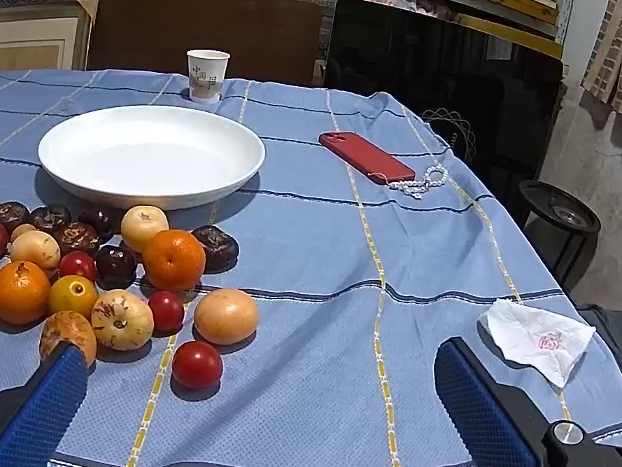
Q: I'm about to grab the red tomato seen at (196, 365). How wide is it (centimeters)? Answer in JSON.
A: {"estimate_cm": 3.0}
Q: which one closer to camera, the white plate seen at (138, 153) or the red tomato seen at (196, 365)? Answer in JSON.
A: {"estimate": "red tomato"}
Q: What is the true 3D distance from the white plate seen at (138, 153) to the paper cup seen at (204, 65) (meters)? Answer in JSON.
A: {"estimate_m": 0.252}
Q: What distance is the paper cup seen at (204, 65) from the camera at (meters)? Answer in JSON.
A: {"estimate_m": 0.676}
